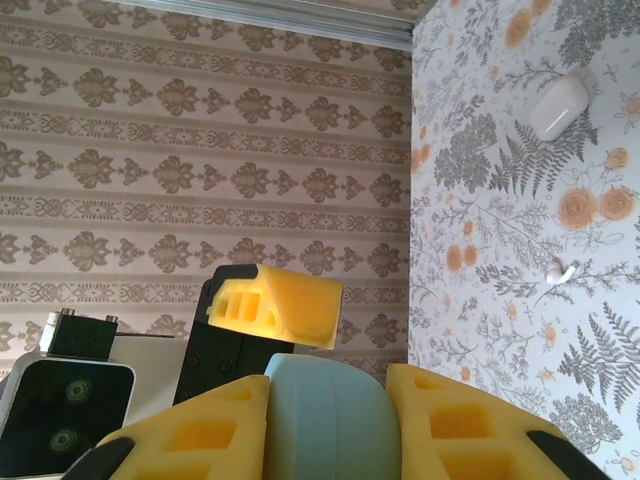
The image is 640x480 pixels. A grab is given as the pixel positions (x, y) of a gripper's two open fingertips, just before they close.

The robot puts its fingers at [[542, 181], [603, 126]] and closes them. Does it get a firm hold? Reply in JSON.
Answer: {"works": false, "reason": "misses"}

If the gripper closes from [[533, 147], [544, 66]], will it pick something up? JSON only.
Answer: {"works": false, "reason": "slips"}

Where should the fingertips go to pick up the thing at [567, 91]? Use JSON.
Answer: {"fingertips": [[541, 142], [590, 74]]}

